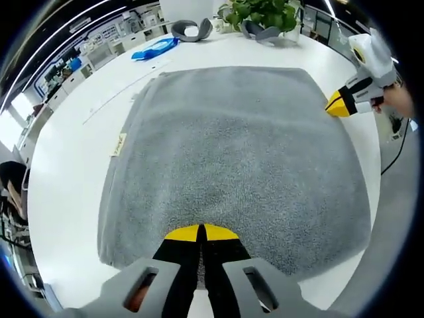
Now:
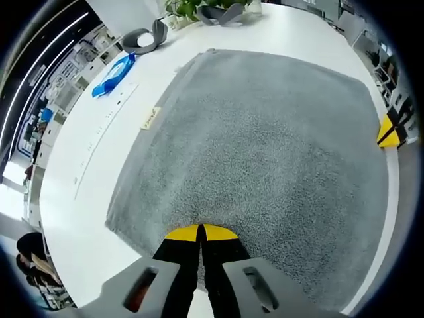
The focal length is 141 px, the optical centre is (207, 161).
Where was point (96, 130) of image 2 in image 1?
[126, 80]
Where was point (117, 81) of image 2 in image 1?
[157, 53]
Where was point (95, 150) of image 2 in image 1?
[120, 93]
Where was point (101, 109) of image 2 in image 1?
[136, 69]
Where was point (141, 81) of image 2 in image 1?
[176, 60]
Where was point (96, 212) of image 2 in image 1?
[99, 132]
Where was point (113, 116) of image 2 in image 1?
[145, 75]
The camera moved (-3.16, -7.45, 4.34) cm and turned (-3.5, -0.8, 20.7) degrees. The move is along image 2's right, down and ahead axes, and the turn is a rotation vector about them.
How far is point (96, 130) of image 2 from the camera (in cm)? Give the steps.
Same point in image 1: (126, 80)
Lens distortion: too large to triangulate
Estimated depth ≈ 24.0 cm
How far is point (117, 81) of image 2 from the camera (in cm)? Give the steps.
Same point in image 1: (157, 53)
Lens distortion: too large to triangulate
Estimated depth ≈ 29.2 cm
